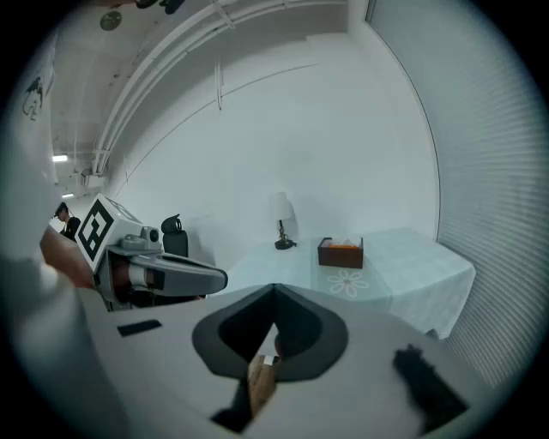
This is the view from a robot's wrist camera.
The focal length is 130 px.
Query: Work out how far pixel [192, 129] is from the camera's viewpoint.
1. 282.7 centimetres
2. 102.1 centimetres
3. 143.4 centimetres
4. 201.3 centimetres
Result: 2
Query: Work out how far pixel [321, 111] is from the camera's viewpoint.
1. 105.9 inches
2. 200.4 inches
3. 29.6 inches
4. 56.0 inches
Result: 3
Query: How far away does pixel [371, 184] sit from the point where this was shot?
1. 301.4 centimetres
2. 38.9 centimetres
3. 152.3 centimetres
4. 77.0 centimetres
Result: 4
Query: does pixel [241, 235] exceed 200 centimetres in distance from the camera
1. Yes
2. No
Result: 2
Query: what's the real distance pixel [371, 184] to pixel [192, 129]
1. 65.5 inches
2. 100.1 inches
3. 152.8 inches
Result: 1
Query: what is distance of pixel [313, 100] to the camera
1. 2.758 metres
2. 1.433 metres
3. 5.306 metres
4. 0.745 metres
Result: 4
